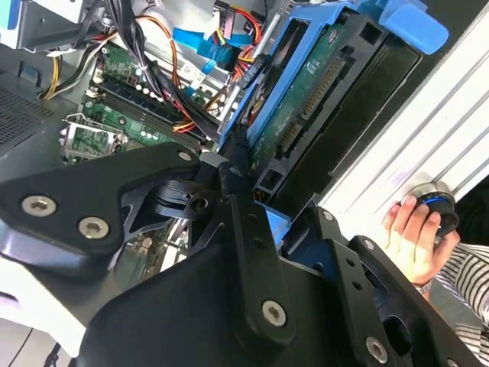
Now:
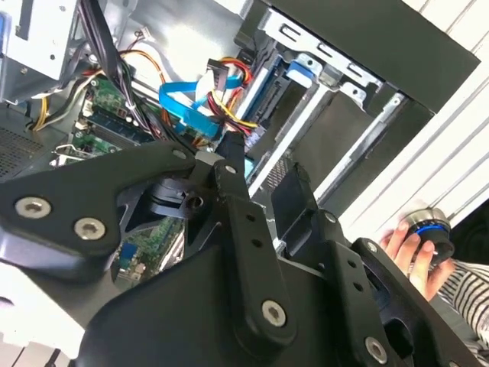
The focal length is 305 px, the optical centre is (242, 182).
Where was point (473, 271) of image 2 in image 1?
[475, 253]
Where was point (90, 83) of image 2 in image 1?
[101, 50]
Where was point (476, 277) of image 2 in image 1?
[478, 259]
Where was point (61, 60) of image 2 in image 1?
[79, 5]
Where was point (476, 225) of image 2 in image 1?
[478, 208]
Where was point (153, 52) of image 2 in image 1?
[163, 19]
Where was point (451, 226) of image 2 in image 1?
[456, 199]
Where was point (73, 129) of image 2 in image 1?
[83, 100]
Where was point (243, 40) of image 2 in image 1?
out of view
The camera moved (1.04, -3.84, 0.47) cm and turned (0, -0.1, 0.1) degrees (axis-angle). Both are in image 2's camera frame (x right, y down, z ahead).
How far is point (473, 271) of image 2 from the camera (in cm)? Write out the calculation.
Match in image 1: (475, 253)
Lens distortion: small
With the camera's turn undone = (475, 253) rotated by (0, 0.1, -0.1) degrees = (476, 253)
Disparity in y = 253 - 271 = -18 px
Pixels from centre = 253 - 182 = 71 px
Depth = (focal length · move down - pixels from centre · move ahead) / disparity = (305 · (-3.84) - 71 · 0.47) / (-18) = (-1171.2 - 33.37) / (-18) = -1204.57 / (-18) = 66.9 cm
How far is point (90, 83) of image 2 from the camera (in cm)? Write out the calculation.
Match in image 1: (101, 50)
Lens distortion: small
With the camera's turn undone = (101, 50) rotated by (0, 0.1, -0.1) degrees = (101, 50)
Disparity in y = 50 - 83 = -33 px
Pixels from centre = 50 - 182 = -132 px
Depth = (focal length · move down - pixels from centre · move ahead) / disparity = (305 · (-3.84) - (-132) · 0.47) / (-33) = (-1171.2 - (-62.04)) / (-33) = -1109.16 / (-33) = 33.6 cm
